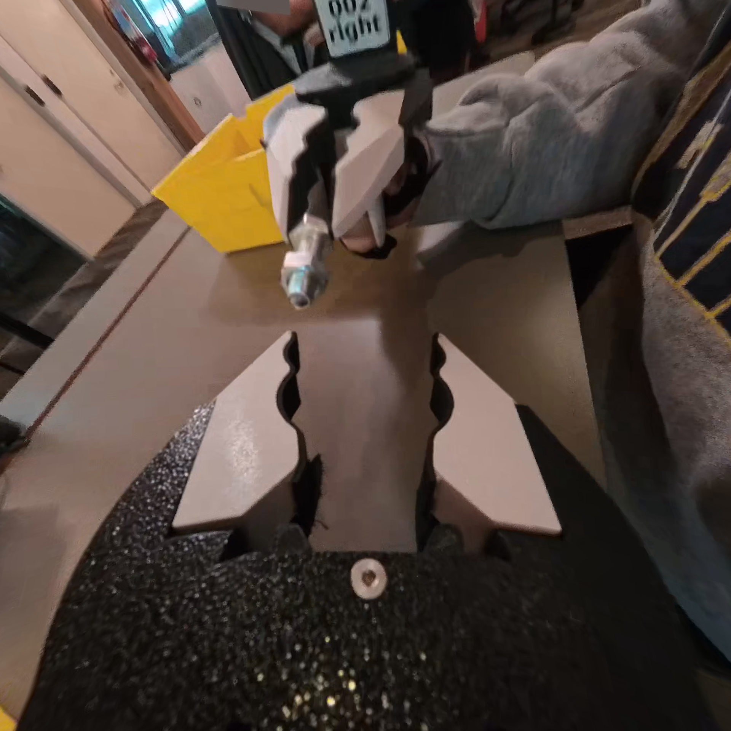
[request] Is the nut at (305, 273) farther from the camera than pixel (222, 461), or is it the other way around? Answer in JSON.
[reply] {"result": "nut at (305, 273)"}
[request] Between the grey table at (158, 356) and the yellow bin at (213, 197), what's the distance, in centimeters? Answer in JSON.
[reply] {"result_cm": 19.9}
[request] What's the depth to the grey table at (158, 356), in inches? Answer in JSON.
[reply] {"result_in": 14.7}
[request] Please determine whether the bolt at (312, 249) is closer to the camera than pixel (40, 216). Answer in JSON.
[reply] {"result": true}
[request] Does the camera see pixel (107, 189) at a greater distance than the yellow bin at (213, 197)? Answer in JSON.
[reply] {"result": true}
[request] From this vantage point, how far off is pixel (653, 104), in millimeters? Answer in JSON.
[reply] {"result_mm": 205}
